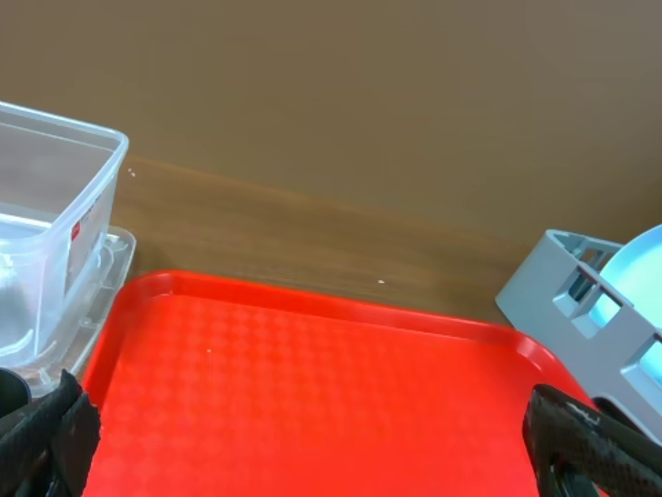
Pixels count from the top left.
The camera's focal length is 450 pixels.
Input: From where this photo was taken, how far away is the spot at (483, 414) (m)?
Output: Approximately 0.37 metres.
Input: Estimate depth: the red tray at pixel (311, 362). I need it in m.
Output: I'd say 0.35 metres.
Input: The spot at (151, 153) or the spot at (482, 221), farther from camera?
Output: The spot at (482, 221) is more distant.
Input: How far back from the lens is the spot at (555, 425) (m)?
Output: Depth: 0.09 metres.
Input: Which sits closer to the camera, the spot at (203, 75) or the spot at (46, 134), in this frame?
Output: The spot at (46, 134), by the look of it.
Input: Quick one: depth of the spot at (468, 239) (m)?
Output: I'd say 0.69 metres.
